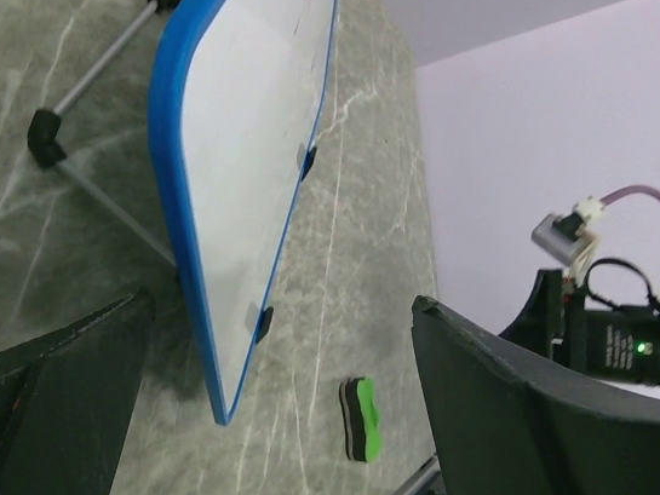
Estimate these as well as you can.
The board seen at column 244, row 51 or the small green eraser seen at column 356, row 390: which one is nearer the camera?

The board.

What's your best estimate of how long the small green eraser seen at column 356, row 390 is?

7.4 cm.

